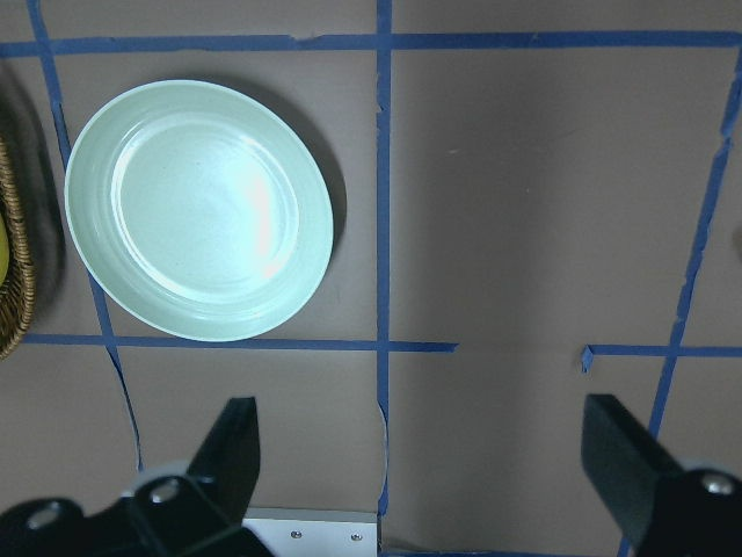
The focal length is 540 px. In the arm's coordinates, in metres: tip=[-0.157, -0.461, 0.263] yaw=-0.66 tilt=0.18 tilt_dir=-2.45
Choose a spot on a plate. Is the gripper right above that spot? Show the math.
Plate: pixel (197, 200)
Spot straight below the gripper: (416, 196)
Error right in the image ≈ -0.163 m
Error up in the image ≈ 0.000 m
Image right, in the arm's axes = (cos(yaw), sin(yaw)) = (cos(-0.66), sin(-0.66)) = (0.790, -0.613)
Image up, in the arm's axes = (-sin(yaw), cos(yaw)) = (0.613, 0.790)
Move = error right · image right + error up · image up = -0.163 · (0.790, -0.613) + 0.000 · (0.613, 0.790) = (-0.129, 0.100) m
New position = tip + move = (-0.157, -0.461) + (-0.129, 0.100) = (-0.286, -0.361) m
Length of the move = √((-0.129)² + 0.100²) = 0.163 m
Lined up (within 0.02 m)? 0.163 ≥ 0.02, so no
